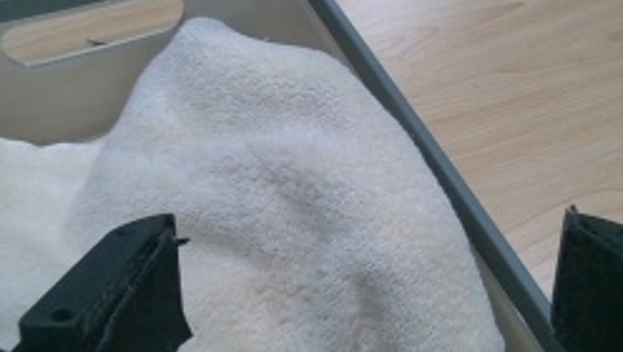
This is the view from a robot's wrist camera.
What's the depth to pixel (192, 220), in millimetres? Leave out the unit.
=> 164
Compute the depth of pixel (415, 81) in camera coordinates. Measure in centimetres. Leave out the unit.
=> 34.3
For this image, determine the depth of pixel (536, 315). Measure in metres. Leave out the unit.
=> 0.166
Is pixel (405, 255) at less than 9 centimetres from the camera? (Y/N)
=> N
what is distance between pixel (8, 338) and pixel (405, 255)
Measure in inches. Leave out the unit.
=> 4.6
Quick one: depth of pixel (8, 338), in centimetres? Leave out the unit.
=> 15.5
